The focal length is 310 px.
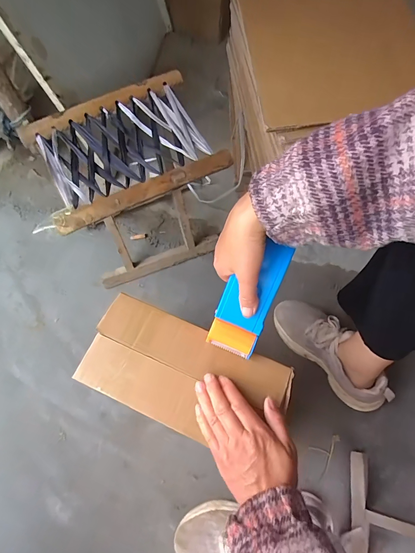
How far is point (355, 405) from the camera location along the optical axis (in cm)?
58.5

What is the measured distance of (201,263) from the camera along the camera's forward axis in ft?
2.30

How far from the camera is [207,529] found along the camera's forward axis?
19.44 inches

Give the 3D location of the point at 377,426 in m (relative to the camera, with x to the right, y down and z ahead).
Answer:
(0.319, 0.282, 0.581)

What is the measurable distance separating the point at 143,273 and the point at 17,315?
0.919ft

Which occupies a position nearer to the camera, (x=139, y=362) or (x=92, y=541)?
(x=139, y=362)

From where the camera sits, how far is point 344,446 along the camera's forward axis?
1.891 feet

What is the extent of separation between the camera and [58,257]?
70.2 centimetres

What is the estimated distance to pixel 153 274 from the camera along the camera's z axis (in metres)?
0.70

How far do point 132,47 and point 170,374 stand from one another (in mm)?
867

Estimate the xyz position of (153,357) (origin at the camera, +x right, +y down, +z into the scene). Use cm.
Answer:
(-7.1, 10.7, 40.6)

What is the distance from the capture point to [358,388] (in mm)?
545

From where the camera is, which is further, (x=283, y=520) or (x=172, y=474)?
(x=172, y=474)

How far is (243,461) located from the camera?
32.9 centimetres

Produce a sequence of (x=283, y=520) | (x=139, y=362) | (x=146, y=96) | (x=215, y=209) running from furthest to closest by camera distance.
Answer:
(x=215, y=209) > (x=146, y=96) > (x=139, y=362) > (x=283, y=520)

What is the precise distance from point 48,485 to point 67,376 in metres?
0.18

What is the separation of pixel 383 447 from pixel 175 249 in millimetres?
561

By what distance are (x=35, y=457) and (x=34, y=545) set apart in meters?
0.13

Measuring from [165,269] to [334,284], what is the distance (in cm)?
36.6

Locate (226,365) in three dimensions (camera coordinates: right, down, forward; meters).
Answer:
(0.025, 0.116, 0.403)

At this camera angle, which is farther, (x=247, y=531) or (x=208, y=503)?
(x=208, y=503)

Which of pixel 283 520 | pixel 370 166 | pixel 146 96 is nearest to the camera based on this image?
pixel 370 166

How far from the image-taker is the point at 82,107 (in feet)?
1.62
